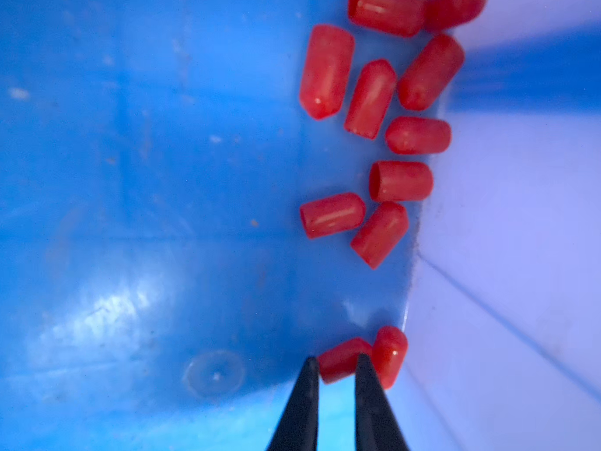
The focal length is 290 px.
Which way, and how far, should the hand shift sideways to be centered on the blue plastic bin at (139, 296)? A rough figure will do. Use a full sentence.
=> The left-right offset of the blue plastic bin at (139, 296) with respect to the end effector is 0.05 metres to the left.
